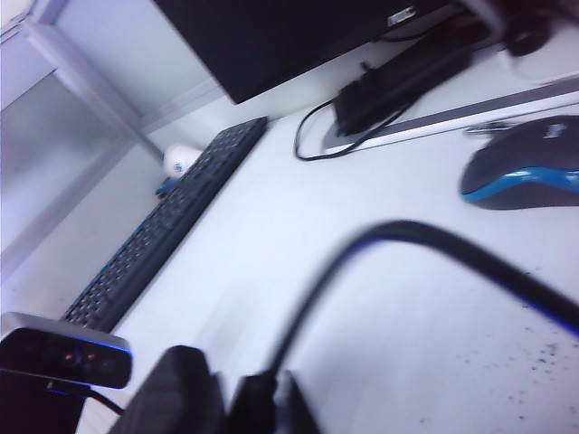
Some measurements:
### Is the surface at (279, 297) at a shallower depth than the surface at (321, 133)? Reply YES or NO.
YES

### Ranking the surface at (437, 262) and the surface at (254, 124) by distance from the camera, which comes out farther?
the surface at (254, 124)

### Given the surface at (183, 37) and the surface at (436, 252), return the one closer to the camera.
the surface at (436, 252)

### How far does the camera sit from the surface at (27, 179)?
78.9cm

